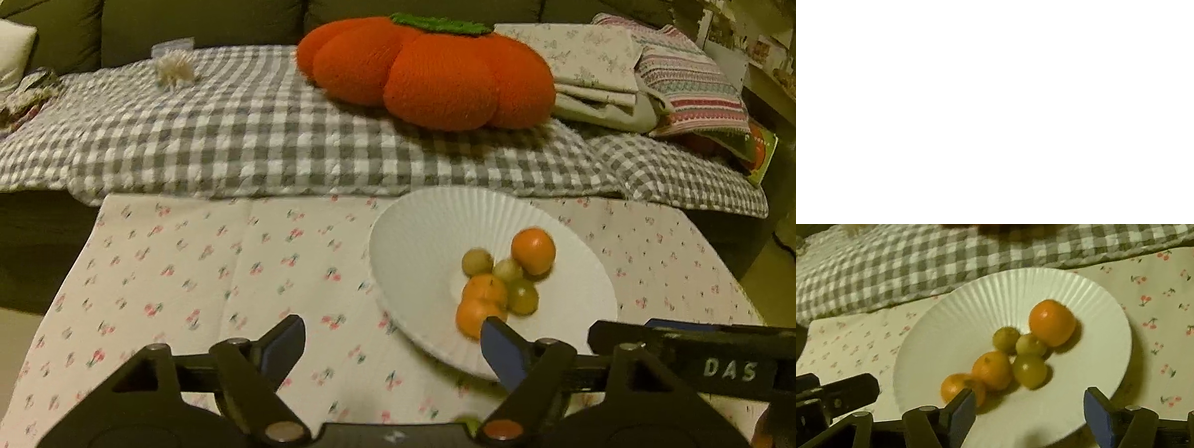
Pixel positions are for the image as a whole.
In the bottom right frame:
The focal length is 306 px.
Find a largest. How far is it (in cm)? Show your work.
Pixel: (1052, 322)
Opposite edges: (1033, 308), (1071, 337)
Apparent span = sqrt((1071 - 1033)^2 + (337 - 308)^2) = 48 px
Physical span ≈ 4.1 cm
Distance = focal length * physical span / apparent span = 306 * 4.1 / 48 = 26.1 cm
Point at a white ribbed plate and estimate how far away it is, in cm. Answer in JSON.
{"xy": [957, 325], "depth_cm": 31.1}
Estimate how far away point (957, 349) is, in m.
0.299
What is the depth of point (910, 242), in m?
0.438
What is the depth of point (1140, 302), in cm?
30.9
